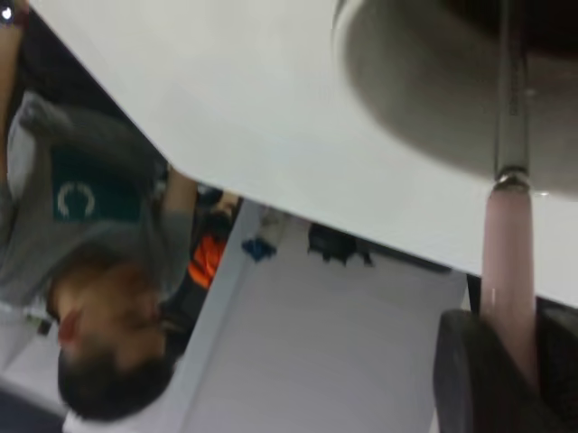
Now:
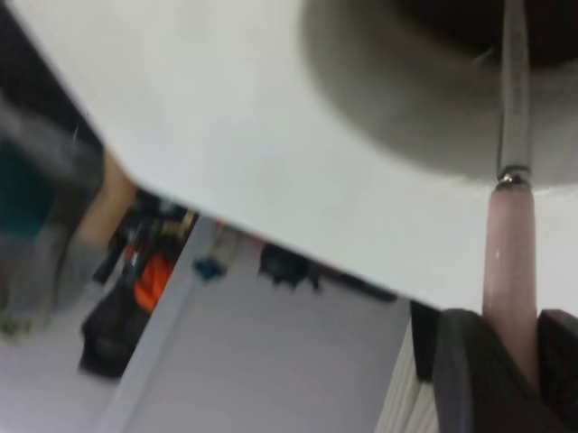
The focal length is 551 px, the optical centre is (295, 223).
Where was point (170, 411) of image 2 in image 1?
[231, 390]
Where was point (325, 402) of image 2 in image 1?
[384, 376]
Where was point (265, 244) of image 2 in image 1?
[312, 222]
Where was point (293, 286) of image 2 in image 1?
[344, 261]
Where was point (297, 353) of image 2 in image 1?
[352, 328]
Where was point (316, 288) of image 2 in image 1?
[367, 262]
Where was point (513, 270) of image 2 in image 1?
moved
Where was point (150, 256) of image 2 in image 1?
[200, 239]
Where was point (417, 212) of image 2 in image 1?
[473, 192]
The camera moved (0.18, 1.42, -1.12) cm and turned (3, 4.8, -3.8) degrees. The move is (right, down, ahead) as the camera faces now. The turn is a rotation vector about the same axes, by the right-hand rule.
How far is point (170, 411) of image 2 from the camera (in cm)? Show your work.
Match in image 1: (231, 390)
Lens distortion: small
With the camera's turn undone = (231, 390) rotated by (-3, -4.8, 3.8) degrees = (170, 418)
Disparity in y = 418 - 411 = 7 px, too small to triangulate
Estimated depth ~ 139.1 cm
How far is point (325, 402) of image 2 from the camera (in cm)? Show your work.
Match in image 1: (384, 376)
Lens distortion: small
With the camera's turn undone = (384, 376) rotated by (-3, -4.8, 3.8) degrees = (327, 410)
Disparity in y = 410 - 402 = 8 px, too small to triangulate
Estimated depth ~ 133.8 cm
